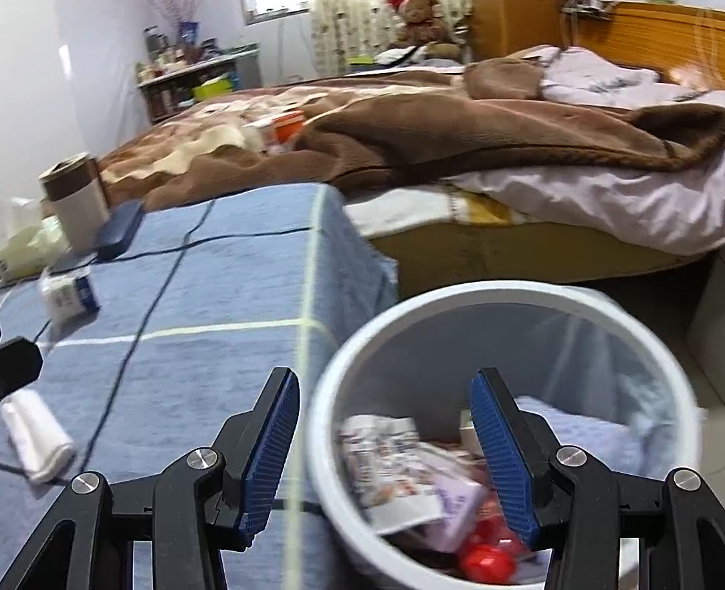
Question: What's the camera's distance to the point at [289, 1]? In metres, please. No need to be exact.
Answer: ~2.2 metres

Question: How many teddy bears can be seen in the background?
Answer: Just one

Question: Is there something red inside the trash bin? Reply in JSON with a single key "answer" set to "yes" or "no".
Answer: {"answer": "yes"}

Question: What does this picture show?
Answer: It shows a bedroom with an unmade bed, a cloth-covered table and a lined trash bin, with black and blue gripper fingers in the foreground.

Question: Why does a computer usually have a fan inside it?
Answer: The fan moves air over the parts to keep them from overheating.

